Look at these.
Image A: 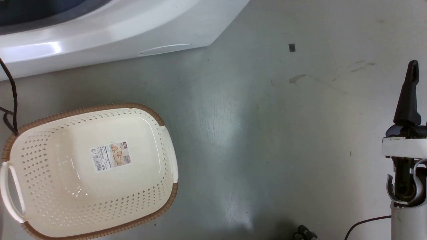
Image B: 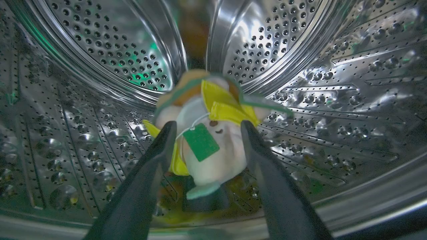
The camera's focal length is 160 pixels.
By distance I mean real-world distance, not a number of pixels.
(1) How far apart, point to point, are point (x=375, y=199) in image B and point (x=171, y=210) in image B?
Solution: 13.6 cm
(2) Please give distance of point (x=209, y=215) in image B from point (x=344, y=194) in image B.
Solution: 9.4 cm
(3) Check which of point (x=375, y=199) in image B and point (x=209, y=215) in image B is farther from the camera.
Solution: point (x=209, y=215) in image B
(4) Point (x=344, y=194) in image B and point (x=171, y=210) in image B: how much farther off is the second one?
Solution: 2.6 cm
